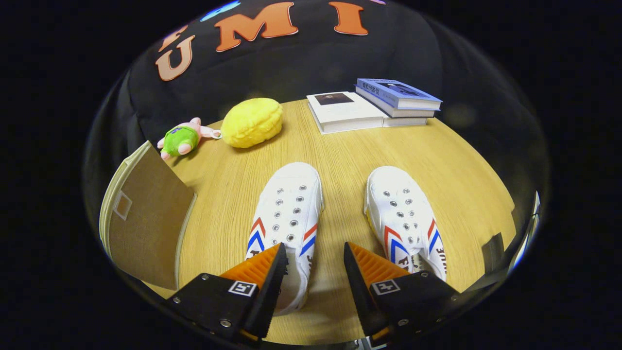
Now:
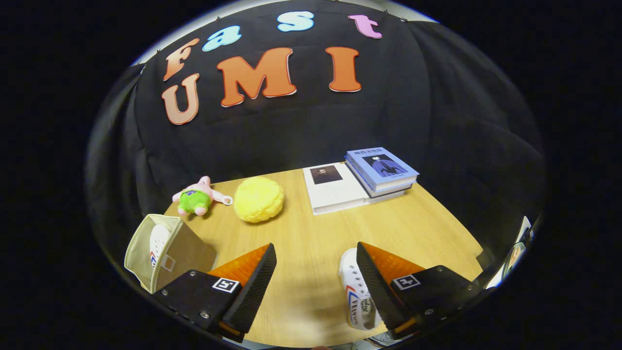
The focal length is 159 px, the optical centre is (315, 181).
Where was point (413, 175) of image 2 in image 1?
[436, 101]
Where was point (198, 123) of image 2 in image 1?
[191, 72]
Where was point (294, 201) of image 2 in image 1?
[296, 123]
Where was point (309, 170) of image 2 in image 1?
[313, 96]
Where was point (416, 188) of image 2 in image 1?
[438, 123]
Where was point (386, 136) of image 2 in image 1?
[397, 76]
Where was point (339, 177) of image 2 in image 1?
[349, 100]
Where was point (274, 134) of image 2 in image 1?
[273, 69]
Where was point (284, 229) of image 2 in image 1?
[283, 151]
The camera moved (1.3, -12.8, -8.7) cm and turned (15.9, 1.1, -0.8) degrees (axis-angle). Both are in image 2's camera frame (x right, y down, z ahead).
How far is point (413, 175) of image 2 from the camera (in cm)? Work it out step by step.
Same point in image 1: (436, 101)
Lens distortion: too large to triangulate
Depth by eye ≈ 41.1 cm
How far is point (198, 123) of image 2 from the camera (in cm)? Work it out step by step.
Same point in image 1: (191, 72)
Lens distortion: too large to triangulate
Depth by eye ≈ 58.7 cm
